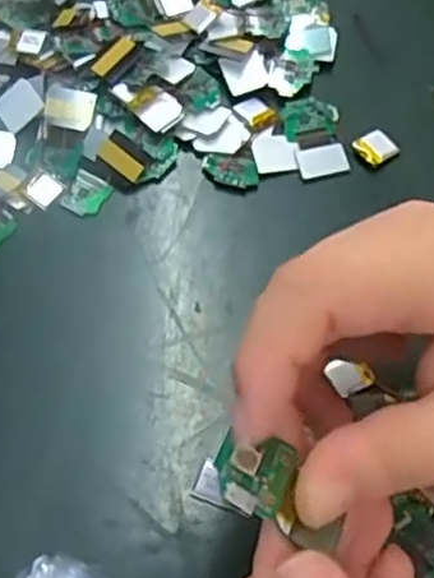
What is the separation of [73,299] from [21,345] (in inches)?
1.13

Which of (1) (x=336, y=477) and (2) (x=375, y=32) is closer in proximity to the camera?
(1) (x=336, y=477)

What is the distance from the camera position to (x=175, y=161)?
1.117 ft

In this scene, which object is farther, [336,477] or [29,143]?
[29,143]

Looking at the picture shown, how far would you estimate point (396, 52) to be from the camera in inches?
14.56

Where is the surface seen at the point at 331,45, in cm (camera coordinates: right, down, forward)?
(5.3, -11.3, 36.3)

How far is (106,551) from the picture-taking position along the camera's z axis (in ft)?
0.912

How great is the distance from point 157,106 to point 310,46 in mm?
80

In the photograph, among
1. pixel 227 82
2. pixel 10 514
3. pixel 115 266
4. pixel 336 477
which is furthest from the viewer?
pixel 227 82

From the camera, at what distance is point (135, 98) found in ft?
1.107

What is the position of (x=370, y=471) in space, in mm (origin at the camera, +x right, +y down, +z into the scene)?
(38, 45, 202)

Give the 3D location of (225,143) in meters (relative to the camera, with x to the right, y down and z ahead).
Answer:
(0.004, -0.065, 0.344)

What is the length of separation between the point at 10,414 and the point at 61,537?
0.048m

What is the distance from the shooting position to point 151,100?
13.36 inches

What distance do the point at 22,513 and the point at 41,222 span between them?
11.8 cm

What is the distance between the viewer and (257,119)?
0.350 metres

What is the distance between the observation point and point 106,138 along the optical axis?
334mm

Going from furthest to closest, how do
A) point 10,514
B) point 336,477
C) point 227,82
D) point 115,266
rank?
point 227,82 > point 115,266 > point 10,514 > point 336,477

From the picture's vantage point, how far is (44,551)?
0.901 ft

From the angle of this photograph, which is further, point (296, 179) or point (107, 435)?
point (296, 179)

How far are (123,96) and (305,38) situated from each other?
92 millimetres

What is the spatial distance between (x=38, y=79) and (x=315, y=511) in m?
0.236

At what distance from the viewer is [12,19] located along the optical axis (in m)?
0.363
